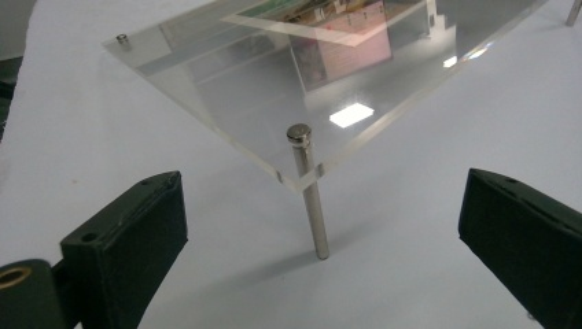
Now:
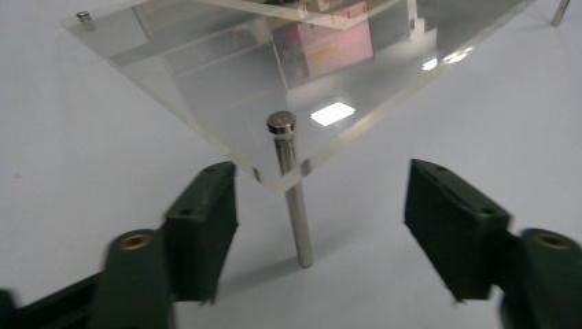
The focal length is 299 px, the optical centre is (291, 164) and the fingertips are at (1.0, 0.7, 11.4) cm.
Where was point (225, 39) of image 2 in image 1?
[244, 45]
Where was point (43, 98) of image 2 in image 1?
[91, 112]
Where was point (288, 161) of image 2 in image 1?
[305, 165]
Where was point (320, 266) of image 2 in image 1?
[338, 258]
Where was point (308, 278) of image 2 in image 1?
[325, 271]
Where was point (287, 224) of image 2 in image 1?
[306, 219]
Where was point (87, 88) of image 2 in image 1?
[127, 102]
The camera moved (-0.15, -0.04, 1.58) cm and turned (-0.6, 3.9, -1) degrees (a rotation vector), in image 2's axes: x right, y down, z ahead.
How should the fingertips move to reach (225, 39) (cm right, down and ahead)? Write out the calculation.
Match in image 1: (244, 45)
Lens distortion: small
Without the rotation = (244, 45) rotated by (0.6, -3.9, 1) degrees = (225, 39)
Shift in x = 225 - 225 = 0 px, too small to triangulate
Estimated depth ≈ 21.8 cm
Right of the camera = (x - centre x) * depth / focal length = (225 - 291) * 21.8 / 299 = -4.8 cm
Down from the camera = (y - centre y) * depth / focal length = (39 - 164) * 21.8 / 299 = -9.1 cm
Offset = (right, down, depth) - fingertips = (-4.8, -9.1, 21.8) - (1.0, 0.7, 11.4) = (-5.8, -9.8, 10.4) cm
Between the fingers? no
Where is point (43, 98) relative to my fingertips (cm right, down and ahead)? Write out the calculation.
Match in image 1: (91, 112)
Lens distortion: small
Without the rotation = (91, 112) rotated by (0.6, -3.9, 1) degrees = (61, 102)
Shift in x = 61 - 43 = 18 px
Pixels from centre = 61 - 291 = -230 px
Depth = (focal length * move right - pixels from centre * move ahead) / shift = (299 * (-0.15) - (-230) * 1.58) / 18 = (-44.85 - (-363.4)) / 18 = 318.55 / 18 = 17.7 cm
Right of the camera ≈ -14.9 cm
Down from the camera ≈ -4.0 cm
Offset = (right, down, depth) - fingertips = (-14.9, -4.0, 17.7) - (1.0, 0.7, 11.4) = (-15.9, -4.7, 6.3) cm
Between the fingers? no
